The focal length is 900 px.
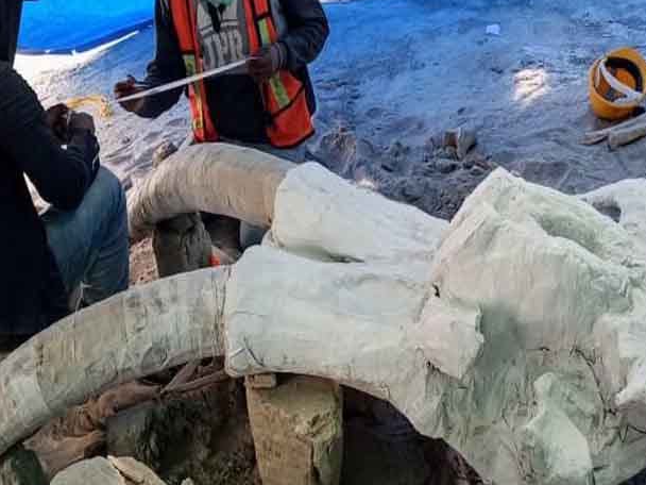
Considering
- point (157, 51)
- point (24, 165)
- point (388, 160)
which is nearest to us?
point (24, 165)

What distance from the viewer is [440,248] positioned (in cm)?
252

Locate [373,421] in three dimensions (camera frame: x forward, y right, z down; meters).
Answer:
(3.29, 0.19, 0.66)

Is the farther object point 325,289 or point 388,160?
point 388,160

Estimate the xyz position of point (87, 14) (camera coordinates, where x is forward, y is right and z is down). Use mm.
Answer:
(8574, -2168, -2102)

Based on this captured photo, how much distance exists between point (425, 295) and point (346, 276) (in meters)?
0.26

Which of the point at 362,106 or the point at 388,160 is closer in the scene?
the point at 388,160

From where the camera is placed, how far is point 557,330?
7.65 ft

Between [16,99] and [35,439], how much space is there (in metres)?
1.29

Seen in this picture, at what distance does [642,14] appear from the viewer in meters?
7.92

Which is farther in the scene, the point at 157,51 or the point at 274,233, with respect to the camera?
the point at 157,51

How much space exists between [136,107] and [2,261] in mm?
1299

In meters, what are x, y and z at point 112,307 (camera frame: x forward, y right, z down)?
(2.76, -0.64, 0.20)

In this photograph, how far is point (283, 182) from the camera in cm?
311

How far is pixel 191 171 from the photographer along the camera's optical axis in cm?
356

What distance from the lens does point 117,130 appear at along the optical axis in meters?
7.05

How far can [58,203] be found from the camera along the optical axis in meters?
3.07

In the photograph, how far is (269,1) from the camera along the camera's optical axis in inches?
151

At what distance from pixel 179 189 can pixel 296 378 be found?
3.93ft

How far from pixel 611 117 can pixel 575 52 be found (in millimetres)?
1538

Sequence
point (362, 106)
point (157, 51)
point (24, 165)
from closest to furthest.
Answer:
1. point (24, 165)
2. point (157, 51)
3. point (362, 106)

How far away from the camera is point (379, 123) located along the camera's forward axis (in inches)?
253

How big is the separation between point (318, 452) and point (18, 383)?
2.99 ft
